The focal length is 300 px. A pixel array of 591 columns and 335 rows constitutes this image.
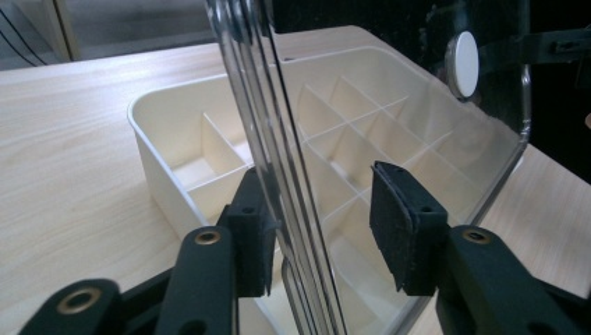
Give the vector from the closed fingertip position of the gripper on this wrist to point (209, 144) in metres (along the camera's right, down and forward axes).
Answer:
(-0.080, -0.027, 0.135)

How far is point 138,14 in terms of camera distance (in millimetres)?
1581

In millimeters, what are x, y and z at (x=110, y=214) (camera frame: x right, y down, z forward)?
(-132, 33, 214)

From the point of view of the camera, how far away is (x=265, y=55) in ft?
0.21

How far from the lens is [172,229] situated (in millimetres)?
220

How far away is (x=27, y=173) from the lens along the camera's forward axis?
8.55 inches

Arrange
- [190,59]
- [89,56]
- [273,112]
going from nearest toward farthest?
[273,112] → [190,59] → [89,56]

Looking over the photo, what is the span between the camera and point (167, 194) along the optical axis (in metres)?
0.18

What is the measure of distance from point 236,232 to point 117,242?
0.559 ft

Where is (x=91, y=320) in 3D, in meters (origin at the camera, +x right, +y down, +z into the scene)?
(-0.035, 0.026, 0.051)

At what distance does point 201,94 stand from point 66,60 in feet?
4.58

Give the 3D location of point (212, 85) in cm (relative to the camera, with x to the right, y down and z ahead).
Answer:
(-6.3, -6.2, 22.8)

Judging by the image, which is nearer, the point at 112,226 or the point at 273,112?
the point at 273,112

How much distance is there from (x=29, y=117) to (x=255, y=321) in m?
0.25

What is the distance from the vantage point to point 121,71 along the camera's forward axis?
1.031ft

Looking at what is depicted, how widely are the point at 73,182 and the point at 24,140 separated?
5.8cm

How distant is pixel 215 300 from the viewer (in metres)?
0.05

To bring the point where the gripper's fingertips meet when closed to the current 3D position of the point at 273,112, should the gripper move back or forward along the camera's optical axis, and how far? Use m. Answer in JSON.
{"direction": "back", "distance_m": 0.043}

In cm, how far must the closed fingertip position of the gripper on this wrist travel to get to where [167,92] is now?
14.4

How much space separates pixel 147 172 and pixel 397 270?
7.16 inches

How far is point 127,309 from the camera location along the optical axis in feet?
0.20

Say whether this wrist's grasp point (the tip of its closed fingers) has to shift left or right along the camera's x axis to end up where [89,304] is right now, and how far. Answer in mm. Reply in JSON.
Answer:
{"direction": "left", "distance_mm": 46}

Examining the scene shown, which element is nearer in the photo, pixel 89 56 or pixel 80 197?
pixel 80 197

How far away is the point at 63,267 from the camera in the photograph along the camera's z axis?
0.19m

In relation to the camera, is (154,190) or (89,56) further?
(89,56)

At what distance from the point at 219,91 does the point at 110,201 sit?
11.5 centimetres

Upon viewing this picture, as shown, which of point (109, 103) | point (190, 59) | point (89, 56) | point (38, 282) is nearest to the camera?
point (38, 282)
